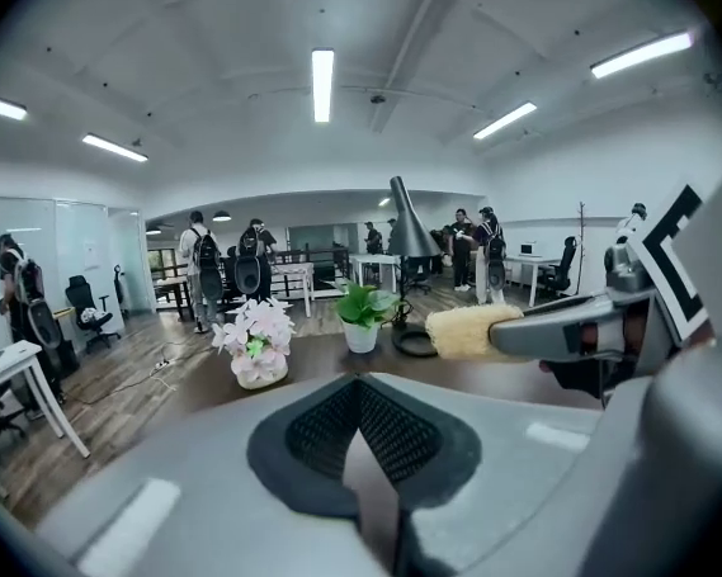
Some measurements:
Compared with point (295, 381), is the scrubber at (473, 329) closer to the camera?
yep
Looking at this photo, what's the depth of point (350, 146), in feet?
10.0 feet
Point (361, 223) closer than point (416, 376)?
nope
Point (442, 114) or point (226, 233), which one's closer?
point (442, 114)
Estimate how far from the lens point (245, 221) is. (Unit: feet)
11.9 feet
